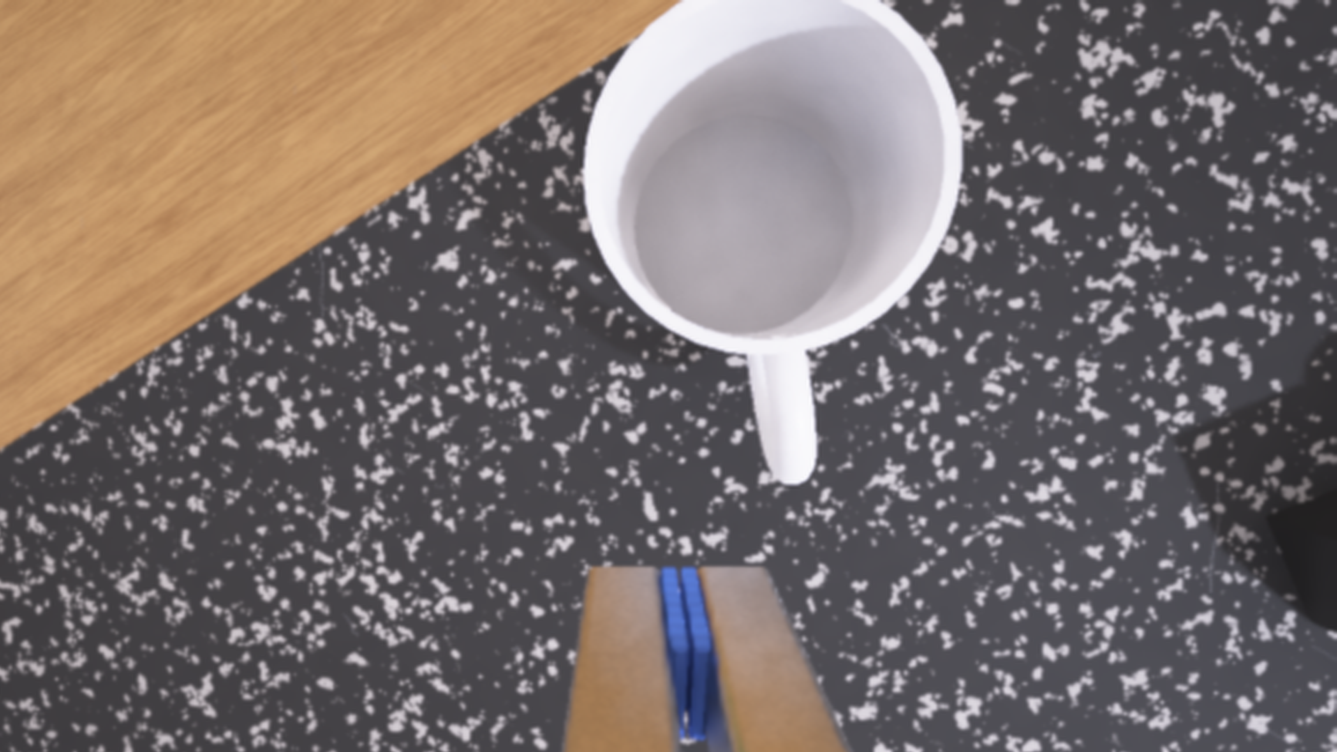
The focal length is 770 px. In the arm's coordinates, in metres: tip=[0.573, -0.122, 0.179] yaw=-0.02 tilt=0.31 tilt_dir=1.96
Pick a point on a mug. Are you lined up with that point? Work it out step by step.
Mug: at (773, 183)
Spot straight below the gripper: (689, 432)
Gap right in the image ≈ 0.026 m
Gap up in the image ≈ 0.082 m
Image right, in the arm's axes = (cos(yaw), sin(yaw)) = (cos(-0.02), sin(-0.02)) = (1.000, -0.020)
Image up, in the arm's axes = (-sin(yaw), cos(yaw)) = (0.020, 1.000)
Move = gap right × image right + gap up × image up = 0.026 × (1.000, -0.020) + 0.082 × (0.020, 1.000) = (0.028, 0.081) m
Goal = tip + move = (0.573, -0.122) + (0.028, 0.081) = (0.601, -0.041) m
Distance to move = √(0.028² + 0.081²) = 0.086 m
Lined up (within 0.02 m)? 0.086 ≥ 0.02, so no
